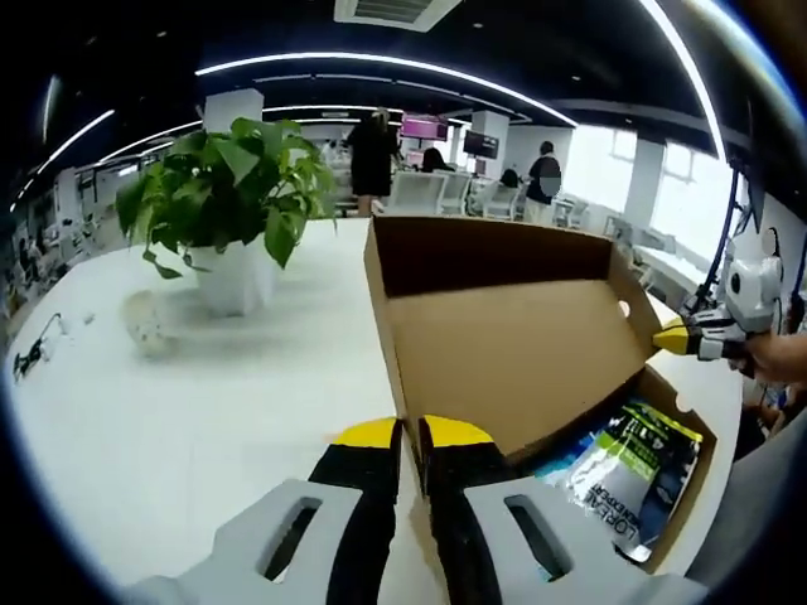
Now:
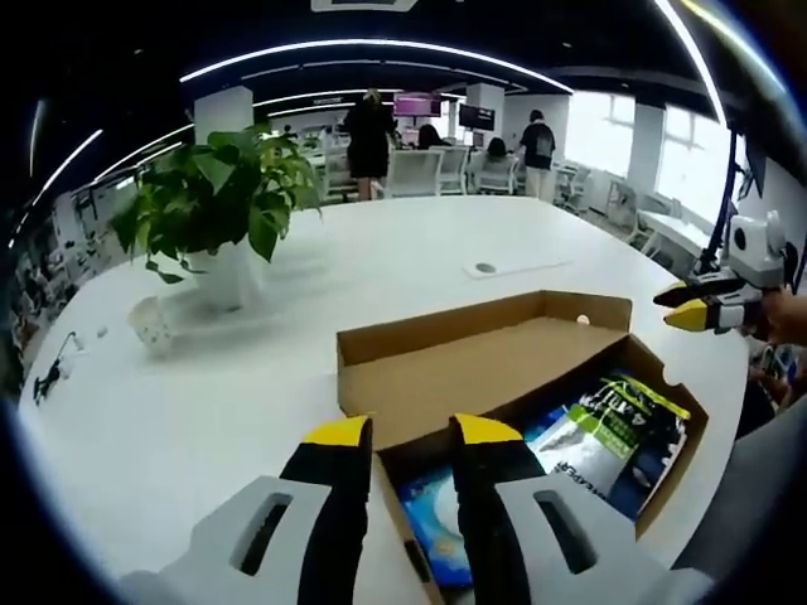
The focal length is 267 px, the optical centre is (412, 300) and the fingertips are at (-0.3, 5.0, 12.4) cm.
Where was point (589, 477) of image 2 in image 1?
[621, 499]
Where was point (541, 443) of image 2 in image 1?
[576, 469]
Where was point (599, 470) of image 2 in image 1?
[629, 492]
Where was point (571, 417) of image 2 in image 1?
[600, 444]
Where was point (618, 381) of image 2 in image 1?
[637, 409]
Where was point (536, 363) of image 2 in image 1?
[567, 393]
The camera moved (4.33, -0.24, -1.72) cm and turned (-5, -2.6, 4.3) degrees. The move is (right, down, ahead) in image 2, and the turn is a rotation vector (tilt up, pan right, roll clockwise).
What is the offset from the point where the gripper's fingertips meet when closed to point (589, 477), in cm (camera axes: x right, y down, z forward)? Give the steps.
Match in image 1: (621, 499)
Lens distortion: too large to triangulate
Depth by eye ≈ 13.3 cm
Right of the camera ≈ 13.3 cm
Down from the camera ≈ 13.3 cm
From the fingertips = (right, down, depth) - fingertips = (13.3, 13.3, 13.3) - (-0.3, 5.0, 12.4) = (13.6, 8.3, 0.9) cm
Between the fingers? no
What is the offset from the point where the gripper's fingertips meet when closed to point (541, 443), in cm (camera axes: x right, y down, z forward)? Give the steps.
Match in image 1: (576, 469)
Lens distortion: too large to triangulate
Depth by eye ≈ 17.2 cm
Right of the camera ≈ 10.2 cm
Down from the camera ≈ 11.4 cm
From the fingertips = (right, down, depth) - fingertips = (10.2, 11.4, 17.2) - (-0.3, 5.0, 12.4) = (10.5, 6.4, 4.8) cm
Between the fingers? no
